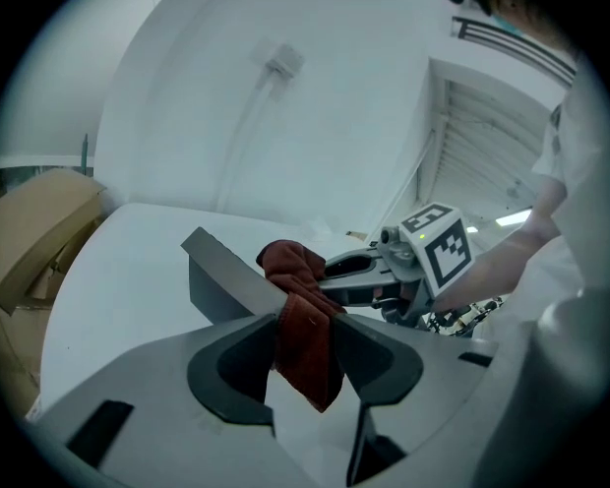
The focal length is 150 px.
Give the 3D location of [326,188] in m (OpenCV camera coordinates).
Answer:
(0.109, -0.286, 0.730)

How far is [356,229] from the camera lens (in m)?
1.420

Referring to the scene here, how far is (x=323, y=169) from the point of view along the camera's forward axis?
63.5cm

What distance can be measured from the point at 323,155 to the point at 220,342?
2.263 feet

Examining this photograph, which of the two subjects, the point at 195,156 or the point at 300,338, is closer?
the point at 300,338

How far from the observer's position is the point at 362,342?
0.063 metres

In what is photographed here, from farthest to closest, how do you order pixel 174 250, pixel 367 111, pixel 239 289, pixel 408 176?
pixel 408 176 → pixel 367 111 → pixel 174 250 → pixel 239 289

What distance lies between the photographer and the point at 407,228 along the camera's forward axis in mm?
148

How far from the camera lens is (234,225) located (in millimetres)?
409

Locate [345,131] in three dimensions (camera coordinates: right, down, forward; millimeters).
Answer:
(185, -511, 566)

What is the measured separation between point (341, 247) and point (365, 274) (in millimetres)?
537

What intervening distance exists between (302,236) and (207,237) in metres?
0.436

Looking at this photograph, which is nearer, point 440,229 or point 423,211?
point 440,229

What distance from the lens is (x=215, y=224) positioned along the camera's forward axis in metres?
0.366

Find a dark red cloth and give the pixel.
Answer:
[293,262]

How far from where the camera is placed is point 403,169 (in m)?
1.399

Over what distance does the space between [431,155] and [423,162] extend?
0.230 metres

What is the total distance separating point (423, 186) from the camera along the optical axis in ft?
10.833
